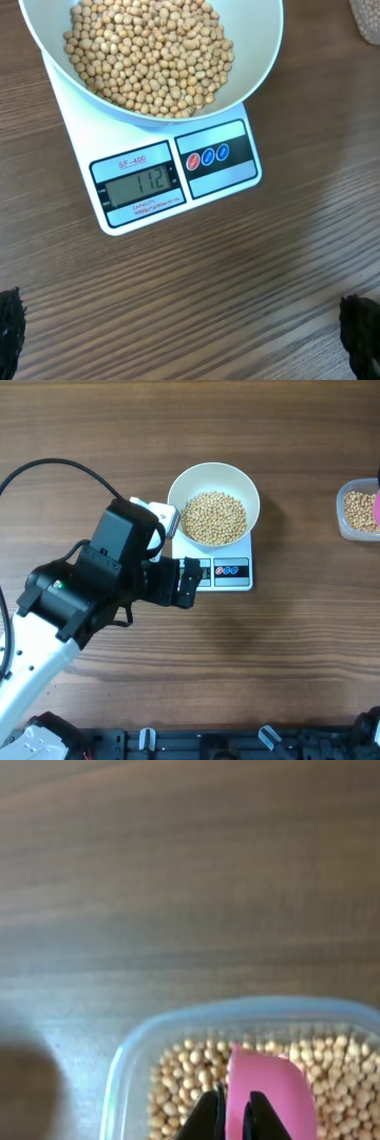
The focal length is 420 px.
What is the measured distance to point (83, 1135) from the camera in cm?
29.9

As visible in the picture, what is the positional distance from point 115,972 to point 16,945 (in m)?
0.116

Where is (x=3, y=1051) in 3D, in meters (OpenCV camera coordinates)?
(-0.153, 0.084, 0.357)

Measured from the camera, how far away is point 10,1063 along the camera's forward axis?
0.349 metres

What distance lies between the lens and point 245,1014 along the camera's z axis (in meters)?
0.211

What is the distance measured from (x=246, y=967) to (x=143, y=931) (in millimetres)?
97

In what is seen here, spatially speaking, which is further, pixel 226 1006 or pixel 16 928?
pixel 16 928

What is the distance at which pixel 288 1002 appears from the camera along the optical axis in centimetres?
20.3

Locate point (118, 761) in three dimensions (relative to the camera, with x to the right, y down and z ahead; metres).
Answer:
(-0.073, -0.196, 0.444)

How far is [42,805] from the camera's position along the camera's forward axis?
46.6cm

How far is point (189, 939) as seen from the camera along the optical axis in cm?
32.8

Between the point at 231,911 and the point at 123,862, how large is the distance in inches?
4.86

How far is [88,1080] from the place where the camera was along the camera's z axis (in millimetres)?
314

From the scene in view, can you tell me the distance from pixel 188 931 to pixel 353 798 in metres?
0.169

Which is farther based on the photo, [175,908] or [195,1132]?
[175,908]

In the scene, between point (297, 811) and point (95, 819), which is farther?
point (95, 819)

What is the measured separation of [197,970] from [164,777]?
0.208m

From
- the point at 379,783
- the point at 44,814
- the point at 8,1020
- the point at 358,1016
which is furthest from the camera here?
the point at 44,814

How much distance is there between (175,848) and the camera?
37.0 cm

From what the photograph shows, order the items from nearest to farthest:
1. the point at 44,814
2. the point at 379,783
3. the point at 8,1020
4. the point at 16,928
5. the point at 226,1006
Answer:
the point at 226,1006 < the point at 379,783 < the point at 8,1020 < the point at 16,928 < the point at 44,814

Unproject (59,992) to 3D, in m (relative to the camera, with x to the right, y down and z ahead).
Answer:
(-0.108, 0.036, 0.358)

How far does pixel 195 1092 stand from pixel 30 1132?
15.5 centimetres

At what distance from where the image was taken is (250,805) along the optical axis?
35.5 centimetres
